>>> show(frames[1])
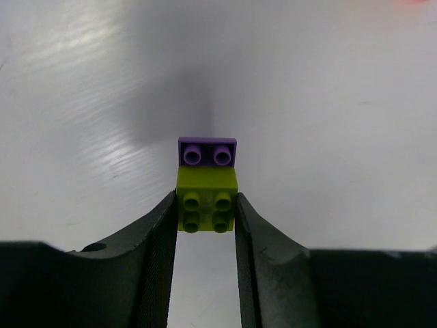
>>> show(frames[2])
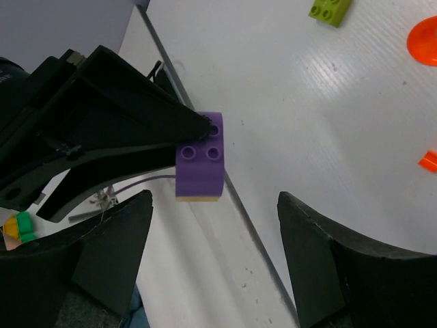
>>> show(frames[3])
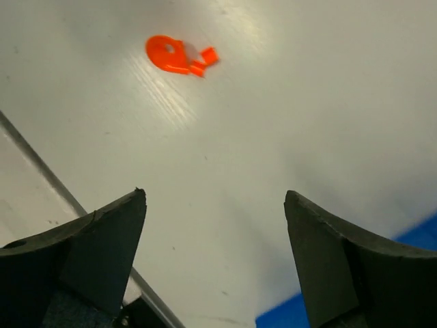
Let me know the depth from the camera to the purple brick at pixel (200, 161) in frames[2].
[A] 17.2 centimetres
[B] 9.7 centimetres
A
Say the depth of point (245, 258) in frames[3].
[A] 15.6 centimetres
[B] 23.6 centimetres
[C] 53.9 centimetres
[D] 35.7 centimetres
D
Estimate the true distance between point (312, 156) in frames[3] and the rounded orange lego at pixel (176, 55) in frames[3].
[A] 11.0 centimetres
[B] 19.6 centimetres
B
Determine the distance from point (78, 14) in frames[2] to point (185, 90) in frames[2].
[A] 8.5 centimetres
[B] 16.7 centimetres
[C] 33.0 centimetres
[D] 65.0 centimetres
C
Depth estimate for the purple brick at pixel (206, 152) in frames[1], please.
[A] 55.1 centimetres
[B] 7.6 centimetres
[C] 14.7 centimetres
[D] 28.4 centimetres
C
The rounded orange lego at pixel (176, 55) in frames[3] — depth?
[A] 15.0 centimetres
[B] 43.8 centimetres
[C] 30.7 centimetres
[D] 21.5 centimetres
C
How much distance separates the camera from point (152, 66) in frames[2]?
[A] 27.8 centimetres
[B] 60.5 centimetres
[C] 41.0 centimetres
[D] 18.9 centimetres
B
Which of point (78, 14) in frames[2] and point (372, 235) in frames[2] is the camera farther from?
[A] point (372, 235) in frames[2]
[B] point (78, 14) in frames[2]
B
